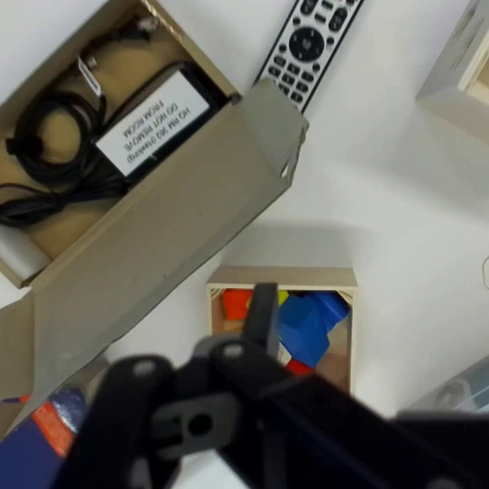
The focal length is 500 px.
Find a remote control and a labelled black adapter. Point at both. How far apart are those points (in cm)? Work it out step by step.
Remote control: pixel (306, 44), depth ≈ 43.2 cm
Labelled black adapter: pixel (152, 121), depth ≈ 41.9 cm
Gap across the image ≈ 14.7 cm
Depth gap = 43.2 − 41.9 = 1.3 cm
Distance = √(gap across the image² + depth gap²) = √(14.7² + 1.3²) = 14.8 cm
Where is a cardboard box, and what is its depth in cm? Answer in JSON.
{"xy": [151, 252], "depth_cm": 34.3}
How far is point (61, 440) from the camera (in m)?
0.451
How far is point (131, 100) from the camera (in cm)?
44.1
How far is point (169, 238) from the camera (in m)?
0.340
